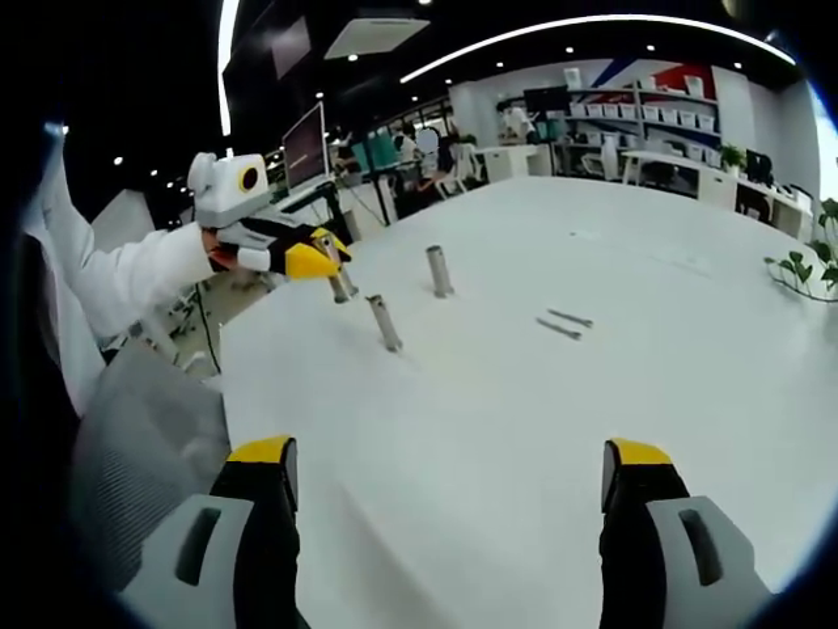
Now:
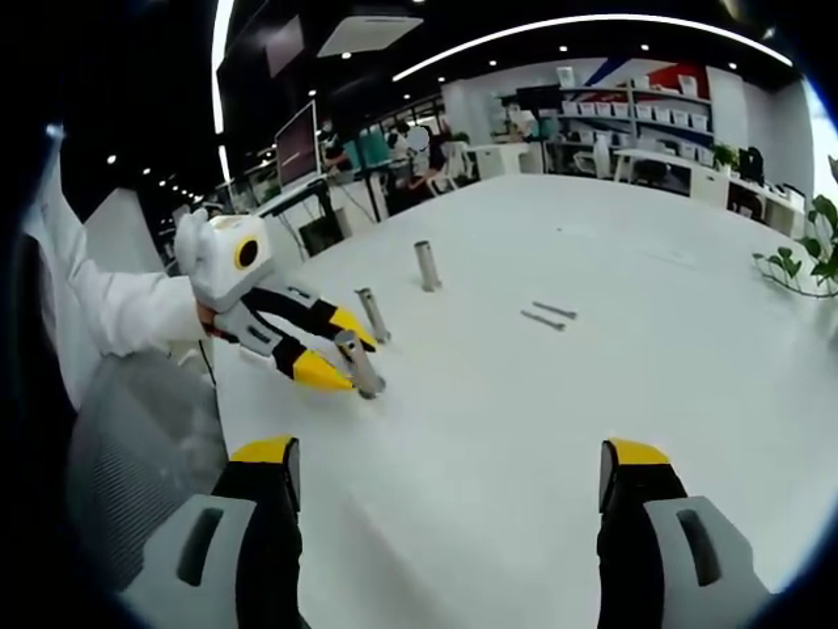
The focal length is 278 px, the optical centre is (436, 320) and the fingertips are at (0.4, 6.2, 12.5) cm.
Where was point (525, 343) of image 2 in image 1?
[539, 351]
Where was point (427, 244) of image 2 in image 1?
[439, 249]
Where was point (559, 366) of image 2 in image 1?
[574, 375]
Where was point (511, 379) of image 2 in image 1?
[525, 388]
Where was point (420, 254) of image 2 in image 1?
[432, 260]
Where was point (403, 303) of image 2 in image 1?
[415, 310]
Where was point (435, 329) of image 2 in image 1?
[447, 337]
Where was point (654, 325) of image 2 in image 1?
[667, 332]
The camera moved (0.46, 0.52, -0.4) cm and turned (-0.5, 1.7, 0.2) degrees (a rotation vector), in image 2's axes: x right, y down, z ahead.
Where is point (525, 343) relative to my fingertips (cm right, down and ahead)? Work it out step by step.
Match in image 1: (539, 351)
Lens distortion: small
With the camera's turn undone = (539, 351) rotated by (0.5, -1.7, -0.2) degrees = (530, 348)
Disparity in x = 530 - 525 = 5 px, too small to triangulate
Depth: about 25.2 cm
Right of the camera: about 8.3 cm
Down from the camera: about 2.2 cm
Offset = (right, down, depth) - fingertips = (8.3, 2.2, 25.2) - (0.4, 6.2, 12.5) = (7.9, -4.0, 12.7) cm
Between the fingers? no
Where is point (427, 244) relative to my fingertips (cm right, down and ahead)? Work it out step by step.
Match in image 1: (439, 249)
Lens distortion: small
With the camera's turn undone = (439, 249) rotated by (0.5, -1.7, -0.2) degrees = (430, 246)
Disparity in x = 430 - 427 = 3 px, too small to triangulate
Depth: about 33.2 cm
Right of the camera: about -1.1 cm
Down from the camera: about -9.3 cm
Offset = (right, down, depth) - fingertips = (-1.1, -9.3, 33.2) - (0.4, 6.2, 12.5) = (-1.5, -15.5, 20.7) cm
Between the fingers? no
